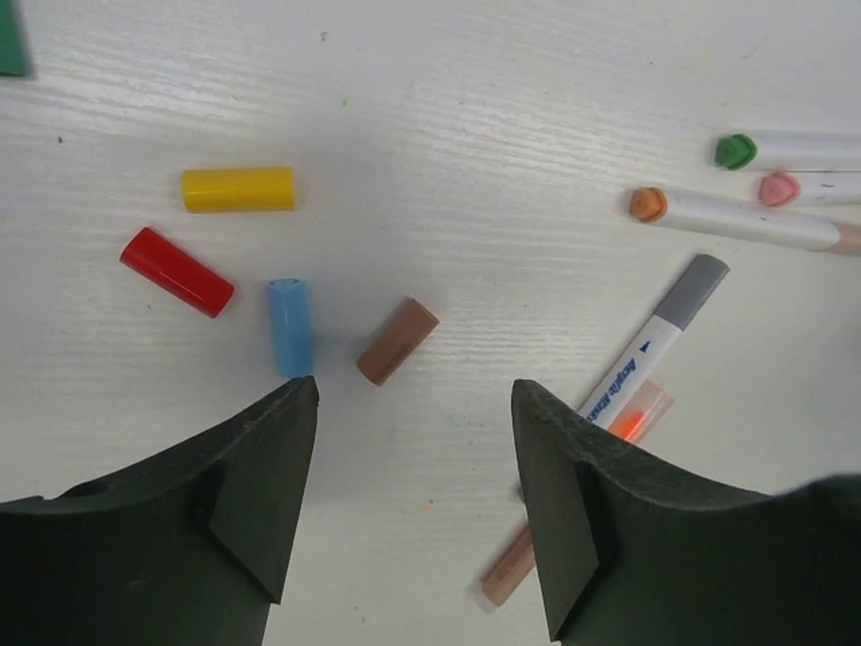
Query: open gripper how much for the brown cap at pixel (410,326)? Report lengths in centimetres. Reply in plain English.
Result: My estimate is 1.2 cm.
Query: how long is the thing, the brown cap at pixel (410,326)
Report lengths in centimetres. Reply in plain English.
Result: That's around 3.0 cm.
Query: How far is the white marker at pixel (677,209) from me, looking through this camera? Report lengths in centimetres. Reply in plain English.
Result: Its depth is about 18.6 cm.
